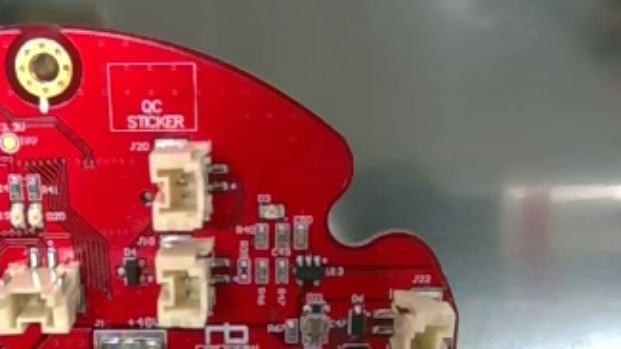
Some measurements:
**What size is the white connector near (182, 176) along its longest edge, in m? Leave out the unit.**
0.011

